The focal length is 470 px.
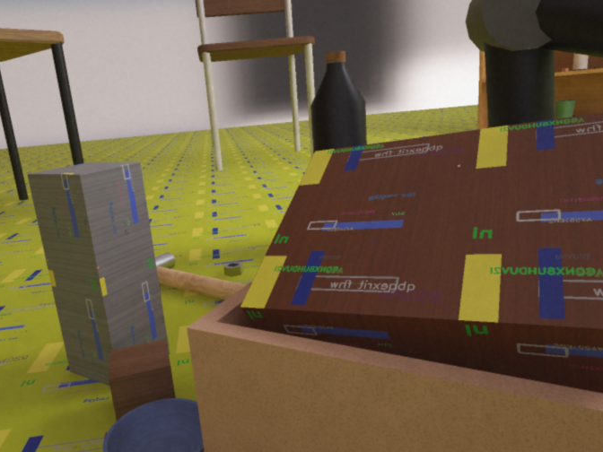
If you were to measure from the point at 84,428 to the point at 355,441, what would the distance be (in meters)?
0.249

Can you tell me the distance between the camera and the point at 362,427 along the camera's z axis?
24.7 centimetres

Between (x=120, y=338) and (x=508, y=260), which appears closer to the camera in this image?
(x=508, y=260)

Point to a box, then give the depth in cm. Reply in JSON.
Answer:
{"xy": [99, 260], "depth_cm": 39.7}

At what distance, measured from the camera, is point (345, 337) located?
10.72 inches

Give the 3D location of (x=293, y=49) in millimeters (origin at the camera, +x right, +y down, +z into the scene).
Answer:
(-33, -704, 1893)

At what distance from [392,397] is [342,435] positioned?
0.133 feet

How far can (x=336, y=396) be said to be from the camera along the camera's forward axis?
248mm

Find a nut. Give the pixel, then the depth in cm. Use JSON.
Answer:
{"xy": [233, 269], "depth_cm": 69.3}

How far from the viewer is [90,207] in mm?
385

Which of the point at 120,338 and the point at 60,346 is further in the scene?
the point at 60,346

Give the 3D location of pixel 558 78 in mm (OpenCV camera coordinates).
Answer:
(1203, -694, 2330)

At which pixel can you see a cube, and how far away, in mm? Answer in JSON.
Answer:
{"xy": [140, 376], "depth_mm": 368}

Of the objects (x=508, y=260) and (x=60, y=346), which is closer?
(x=508, y=260)

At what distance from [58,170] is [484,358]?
0.371m

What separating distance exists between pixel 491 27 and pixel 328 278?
48.4 centimetres

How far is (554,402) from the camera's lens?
7.98 inches

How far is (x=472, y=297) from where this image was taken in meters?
0.236

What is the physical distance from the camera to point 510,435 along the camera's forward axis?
21.5 centimetres

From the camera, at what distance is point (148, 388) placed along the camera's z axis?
0.373 meters
